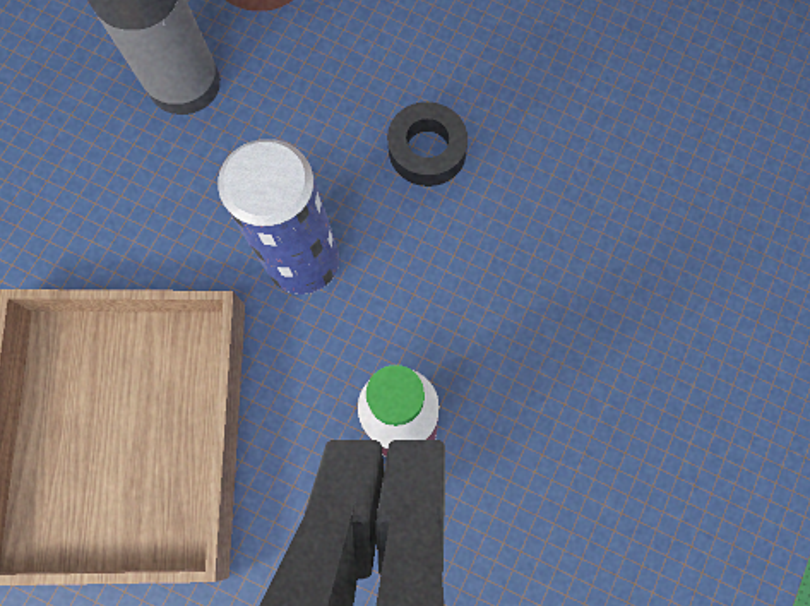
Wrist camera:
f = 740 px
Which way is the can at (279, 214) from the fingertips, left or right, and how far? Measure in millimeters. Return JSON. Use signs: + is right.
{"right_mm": -90}
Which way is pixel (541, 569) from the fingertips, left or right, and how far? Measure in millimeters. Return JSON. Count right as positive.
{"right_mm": 63}
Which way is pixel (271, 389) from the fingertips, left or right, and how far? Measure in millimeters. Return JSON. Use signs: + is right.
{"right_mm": -125}
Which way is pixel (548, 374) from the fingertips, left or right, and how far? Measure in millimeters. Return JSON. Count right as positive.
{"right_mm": 73}
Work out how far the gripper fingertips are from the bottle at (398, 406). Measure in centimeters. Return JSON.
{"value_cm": 28.0}
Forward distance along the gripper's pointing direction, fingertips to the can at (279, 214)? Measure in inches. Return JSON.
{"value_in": 12.7}
